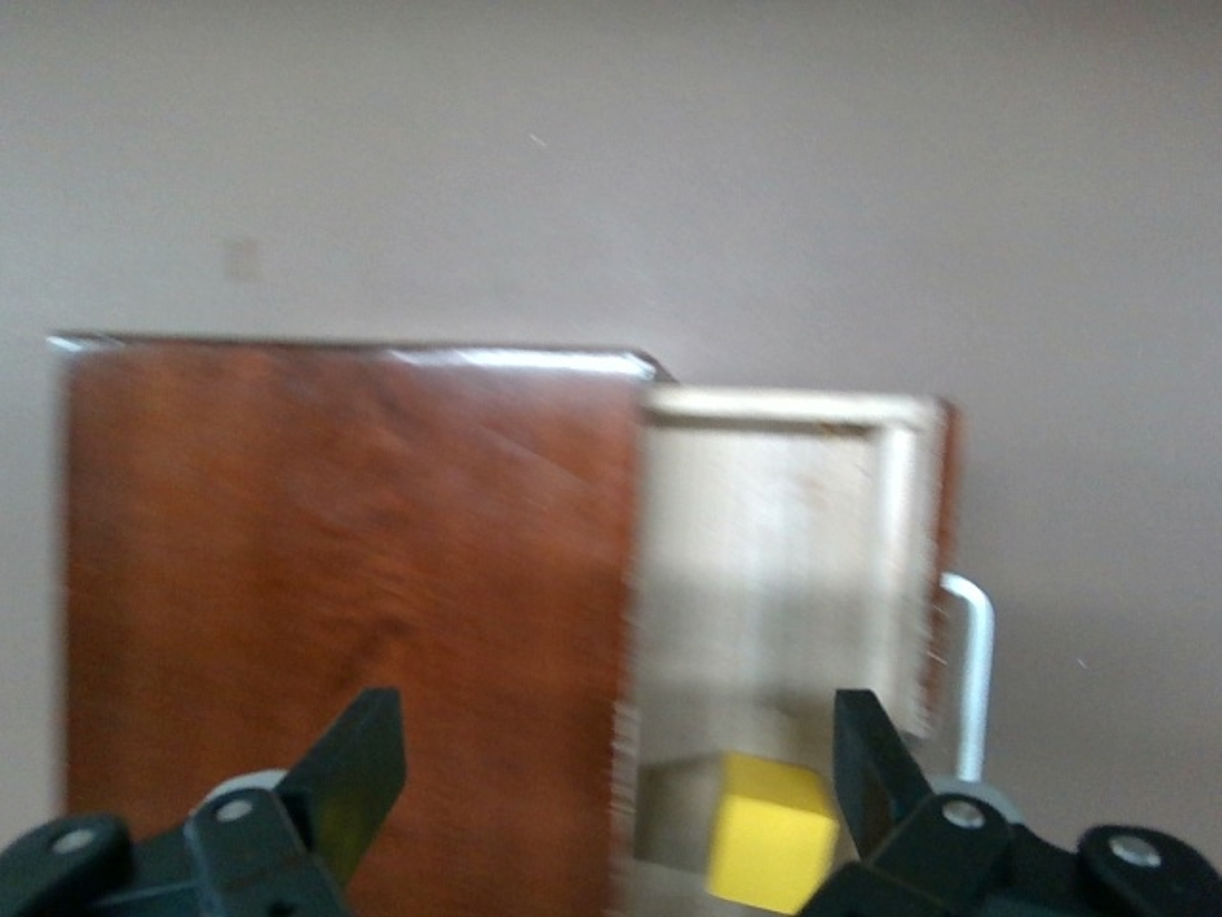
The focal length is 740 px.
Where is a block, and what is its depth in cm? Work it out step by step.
Position in the image: (768, 831)
Edges: (714, 824), (834, 849)
Apparent span = sqrt((834 - 714)^2 + (849 - 824)^2) = 123 px
True span: about 5.2 cm
Depth = focal length * true span / apparent span = 740 * 5.2 / 123 = 31.3 cm
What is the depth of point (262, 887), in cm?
8.6
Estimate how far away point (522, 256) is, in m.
0.50
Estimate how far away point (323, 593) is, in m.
0.31
